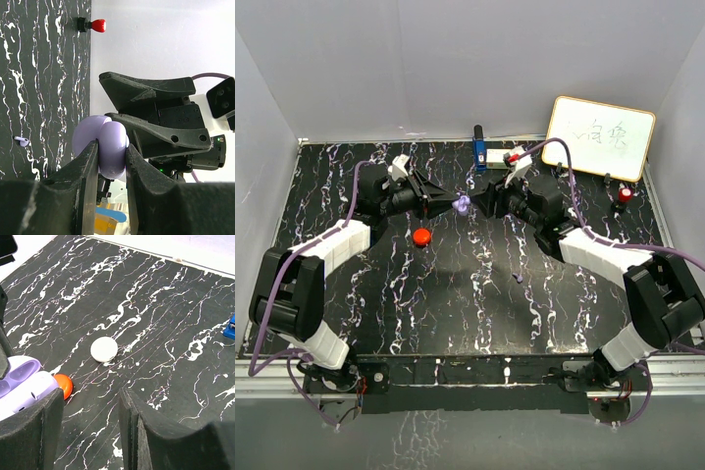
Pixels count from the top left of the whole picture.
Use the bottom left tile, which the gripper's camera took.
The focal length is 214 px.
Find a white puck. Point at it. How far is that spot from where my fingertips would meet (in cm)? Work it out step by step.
Where the fingertips would meet: pixel (90, 391), depth ≈ 14.9 cm
White puck: pixel (104, 350), depth ≈ 38.5 cm
Forward = object depth − fingertip depth = 38.5 − 14.9 = 23.6 cm
Right of the fingertips ≈ 1.2 cm
Down from the fingertips ≈ -4.7 cm
Total distance = √(forward² + right² + down²) = √(23.6² + 1.2² + (-4.7)²) = 24.1 cm
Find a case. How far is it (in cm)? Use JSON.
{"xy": [15, 387], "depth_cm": 15.3}
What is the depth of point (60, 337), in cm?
44.8
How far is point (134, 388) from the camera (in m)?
0.349
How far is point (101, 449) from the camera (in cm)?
31.4
